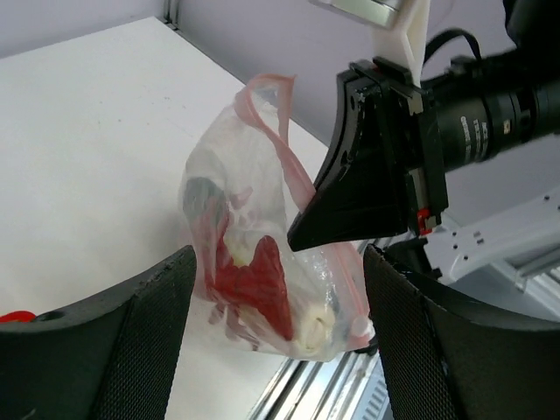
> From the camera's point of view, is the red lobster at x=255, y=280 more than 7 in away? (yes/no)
Yes.
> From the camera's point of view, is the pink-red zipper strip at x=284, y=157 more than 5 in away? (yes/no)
Yes.
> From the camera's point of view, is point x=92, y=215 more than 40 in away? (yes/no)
No.
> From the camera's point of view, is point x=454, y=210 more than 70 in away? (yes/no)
No.
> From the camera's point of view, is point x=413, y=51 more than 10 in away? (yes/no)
No.
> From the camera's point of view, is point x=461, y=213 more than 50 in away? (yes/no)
No.
